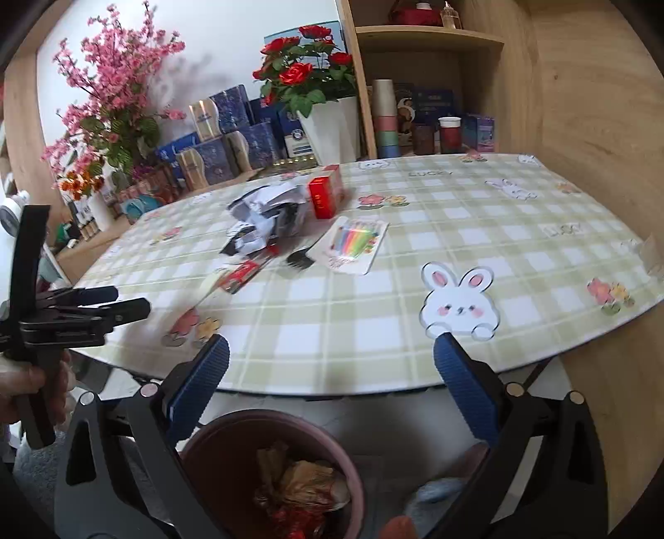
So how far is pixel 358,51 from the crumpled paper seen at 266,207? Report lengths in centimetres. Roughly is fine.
I'd say 48 cm.

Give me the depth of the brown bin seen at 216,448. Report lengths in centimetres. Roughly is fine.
About 29 cm.

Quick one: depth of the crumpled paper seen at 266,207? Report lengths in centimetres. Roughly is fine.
It's about 30 cm away.

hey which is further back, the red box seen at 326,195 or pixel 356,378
The red box seen at 326,195 is more distant.

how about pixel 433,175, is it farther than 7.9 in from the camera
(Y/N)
Y

